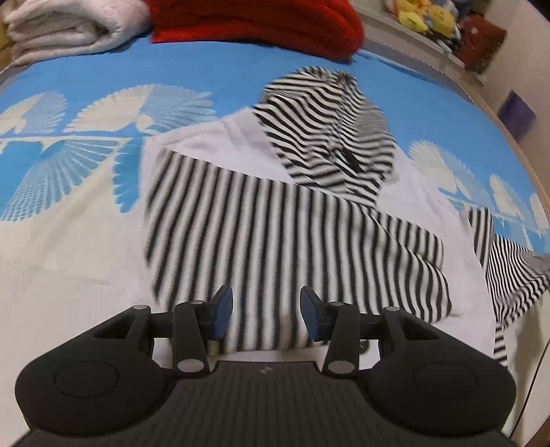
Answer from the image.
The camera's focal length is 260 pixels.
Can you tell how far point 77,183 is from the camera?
approximately 10.4 inches

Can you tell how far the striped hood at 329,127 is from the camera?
approximately 15.0 inches

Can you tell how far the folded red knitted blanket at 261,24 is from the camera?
approximately 20.0 inches

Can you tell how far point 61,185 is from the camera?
approximately 10.1 inches

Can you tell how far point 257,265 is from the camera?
approximately 9.8 inches

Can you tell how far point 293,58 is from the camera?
approximately 21.5 inches

